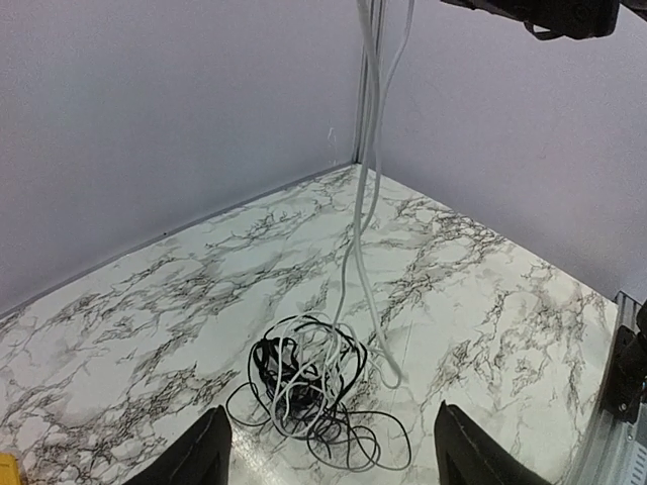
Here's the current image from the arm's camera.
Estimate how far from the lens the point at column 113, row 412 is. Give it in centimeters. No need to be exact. 31 centimeters.
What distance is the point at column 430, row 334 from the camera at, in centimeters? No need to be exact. 44 centimeters.
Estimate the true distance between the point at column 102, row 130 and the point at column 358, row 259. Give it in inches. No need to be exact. 18 inches.
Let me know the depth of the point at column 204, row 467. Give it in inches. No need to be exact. 3 inches.
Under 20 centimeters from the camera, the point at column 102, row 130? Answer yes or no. No.
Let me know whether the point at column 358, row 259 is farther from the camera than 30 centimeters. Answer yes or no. Yes.
